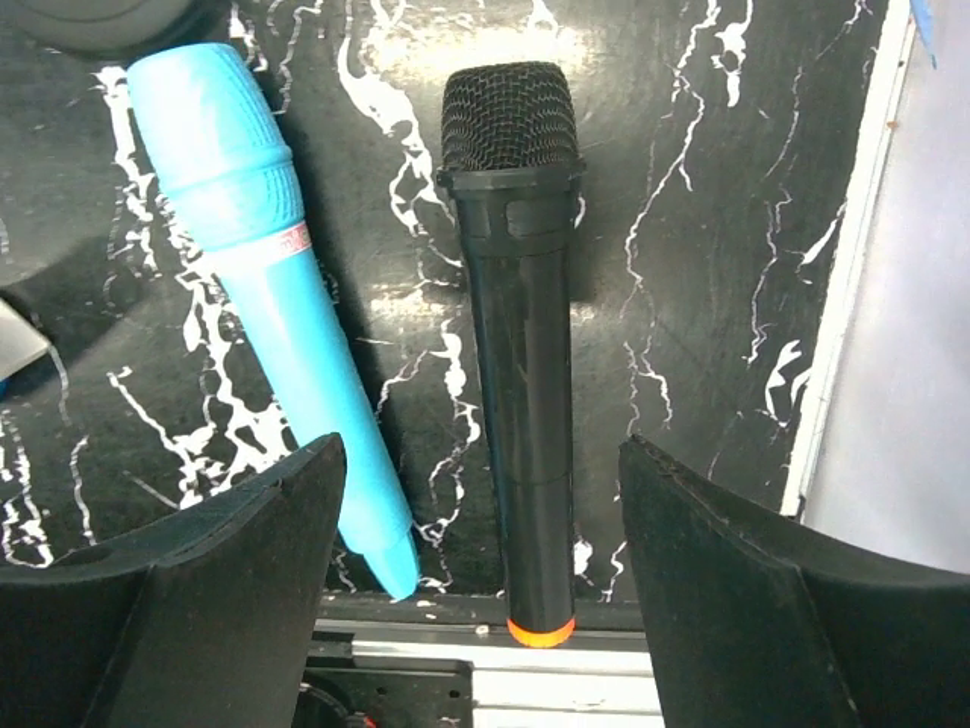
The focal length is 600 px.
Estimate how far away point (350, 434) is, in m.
0.244
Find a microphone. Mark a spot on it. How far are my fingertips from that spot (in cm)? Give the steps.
Where the fingertips would meet: pixel (479, 449), depth ≈ 14.9 cm
Microphone: pixel (220, 155), depth ≈ 18.9 cm
Forward = object depth − fingertip depth = 18.9 − 14.9 = 4.0 cm
Right of the fingertips ≈ -8.4 cm
Down from the fingertips ≈ -8.9 cm
Distance = √(forward² + right² + down²) = √(4.0² + (-8.4)² + (-8.9)²) = 12.9 cm
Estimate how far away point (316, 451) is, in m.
0.129
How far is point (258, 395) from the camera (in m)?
0.268
